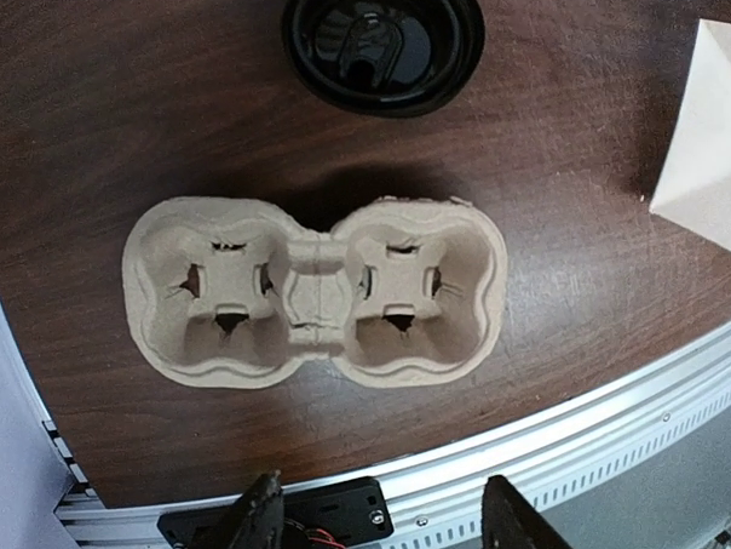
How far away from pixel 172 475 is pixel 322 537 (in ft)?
0.442

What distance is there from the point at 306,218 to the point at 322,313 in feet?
0.213

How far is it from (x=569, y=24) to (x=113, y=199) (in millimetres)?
339

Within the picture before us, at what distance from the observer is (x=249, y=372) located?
21.9 centimetres

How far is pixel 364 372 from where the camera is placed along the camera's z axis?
0.225 metres

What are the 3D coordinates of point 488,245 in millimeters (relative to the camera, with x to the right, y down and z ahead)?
(69, -16, 221)

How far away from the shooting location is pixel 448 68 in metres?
0.171

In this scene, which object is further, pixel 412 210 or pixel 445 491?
pixel 445 491

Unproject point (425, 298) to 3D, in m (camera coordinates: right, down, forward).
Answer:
(0.039, 0.016, 0.265)

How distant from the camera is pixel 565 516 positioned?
1.117ft

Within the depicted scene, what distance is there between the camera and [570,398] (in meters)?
0.305

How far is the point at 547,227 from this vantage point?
26.8 cm

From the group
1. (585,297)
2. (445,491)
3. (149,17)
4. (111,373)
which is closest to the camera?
(149,17)

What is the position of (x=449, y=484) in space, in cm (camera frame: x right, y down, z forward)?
(7.0, 17.6, 30.6)

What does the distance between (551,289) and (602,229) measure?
0.207 ft

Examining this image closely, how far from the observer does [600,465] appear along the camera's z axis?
330mm

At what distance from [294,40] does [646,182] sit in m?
0.283

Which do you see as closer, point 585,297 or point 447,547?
point 585,297

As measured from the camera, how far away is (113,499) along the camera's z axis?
0.894 feet

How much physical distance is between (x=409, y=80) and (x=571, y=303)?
207 mm

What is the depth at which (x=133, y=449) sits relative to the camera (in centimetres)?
26.4

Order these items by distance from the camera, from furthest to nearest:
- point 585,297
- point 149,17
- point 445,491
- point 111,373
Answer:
point 445,491 > point 585,297 > point 111,373 > point 149,17

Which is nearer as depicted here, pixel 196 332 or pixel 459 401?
pixel 196 332
